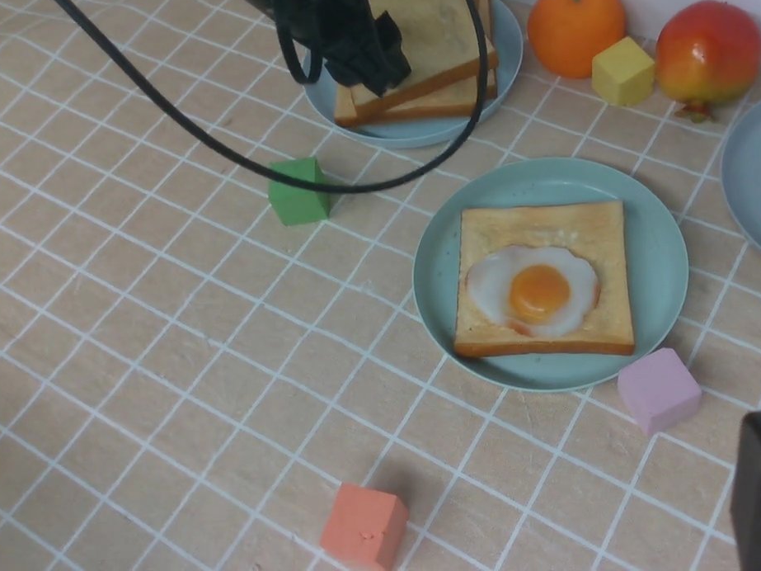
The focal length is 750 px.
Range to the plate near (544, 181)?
About 56 cm.
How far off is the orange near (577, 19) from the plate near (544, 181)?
About 13 cm.
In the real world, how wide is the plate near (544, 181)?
About 19 cm.
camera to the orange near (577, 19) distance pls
About 58 cm.
